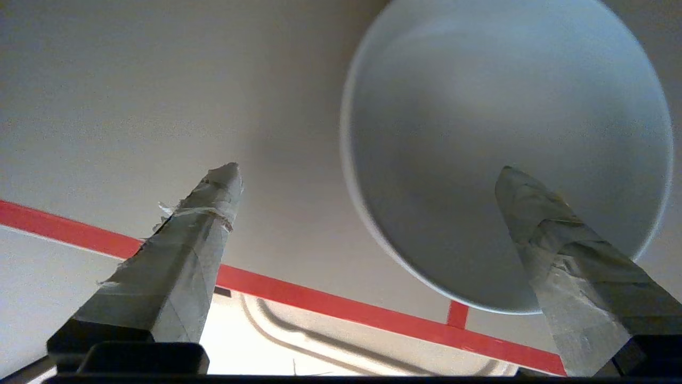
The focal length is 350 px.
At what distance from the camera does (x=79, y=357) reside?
0.06 m

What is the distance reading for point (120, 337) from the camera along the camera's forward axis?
6.7 cm

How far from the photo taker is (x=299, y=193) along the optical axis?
0.15m

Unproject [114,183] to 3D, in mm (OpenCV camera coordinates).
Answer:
(-94, -6, 143)

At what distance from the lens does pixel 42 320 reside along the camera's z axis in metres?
0.22

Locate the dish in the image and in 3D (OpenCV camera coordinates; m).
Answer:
(480, 107), at (0.061, -0.039, 0.150)

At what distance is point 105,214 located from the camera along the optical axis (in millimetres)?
143

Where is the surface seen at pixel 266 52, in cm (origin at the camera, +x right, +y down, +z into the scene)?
(-3.3, -6.6, 15.6)

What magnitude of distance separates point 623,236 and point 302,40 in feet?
0.49

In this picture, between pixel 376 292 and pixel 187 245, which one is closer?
pixel 187 245

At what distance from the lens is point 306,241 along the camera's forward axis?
0.505 feet

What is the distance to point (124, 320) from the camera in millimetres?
68

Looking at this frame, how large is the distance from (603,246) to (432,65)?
9.2 centimetres

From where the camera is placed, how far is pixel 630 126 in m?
0.13

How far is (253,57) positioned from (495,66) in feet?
0.35

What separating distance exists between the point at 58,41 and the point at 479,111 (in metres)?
0.18

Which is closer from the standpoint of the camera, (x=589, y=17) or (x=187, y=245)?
(x=187, y=245)
